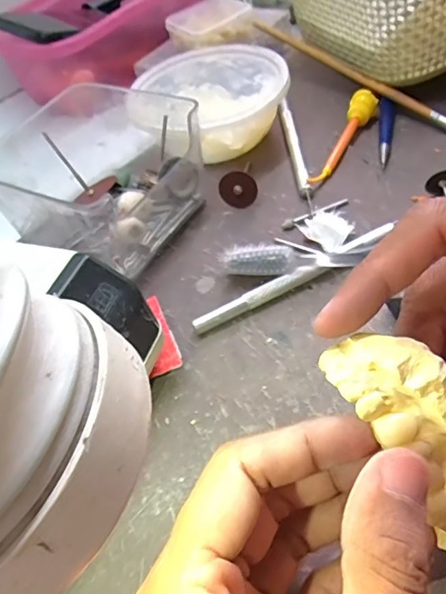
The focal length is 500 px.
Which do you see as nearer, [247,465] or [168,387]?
[247,465]

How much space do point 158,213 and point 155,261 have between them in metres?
0.031

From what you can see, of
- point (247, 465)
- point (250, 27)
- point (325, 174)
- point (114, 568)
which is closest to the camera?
point (247, 465)

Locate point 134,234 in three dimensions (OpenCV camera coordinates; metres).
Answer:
(-0.050, -0.035, 0.286)

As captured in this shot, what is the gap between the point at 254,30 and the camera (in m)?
0.400

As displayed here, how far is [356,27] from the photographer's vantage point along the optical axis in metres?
0.334

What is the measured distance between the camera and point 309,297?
253 millimetres

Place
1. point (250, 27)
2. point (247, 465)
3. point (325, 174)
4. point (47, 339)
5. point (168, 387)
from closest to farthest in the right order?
point (47, 339) → point (247, 465) → point (168, 387) → point (325, 174) → point (250, 27)

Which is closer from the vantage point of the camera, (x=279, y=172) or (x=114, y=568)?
(x=114, y=568)

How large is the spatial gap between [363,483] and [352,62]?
31.9 centimetres

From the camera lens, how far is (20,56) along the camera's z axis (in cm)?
39.2

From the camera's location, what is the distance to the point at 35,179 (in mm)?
305

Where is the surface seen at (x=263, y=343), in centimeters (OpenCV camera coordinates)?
(1.9, 2.2, 23.9)

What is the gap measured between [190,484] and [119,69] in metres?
0.355

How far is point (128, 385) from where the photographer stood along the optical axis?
9.3cm

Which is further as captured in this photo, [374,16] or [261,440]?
[374,16]

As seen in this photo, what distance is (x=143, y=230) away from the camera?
28.7 centimetres

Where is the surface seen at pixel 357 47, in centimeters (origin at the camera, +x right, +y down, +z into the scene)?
(9.2, -17.1, 34.7)

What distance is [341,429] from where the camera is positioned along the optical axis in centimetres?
14.0

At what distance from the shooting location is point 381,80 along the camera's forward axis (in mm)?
341

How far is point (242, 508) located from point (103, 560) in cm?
8.9

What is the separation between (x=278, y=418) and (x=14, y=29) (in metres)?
0.341

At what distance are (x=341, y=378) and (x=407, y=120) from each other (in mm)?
258
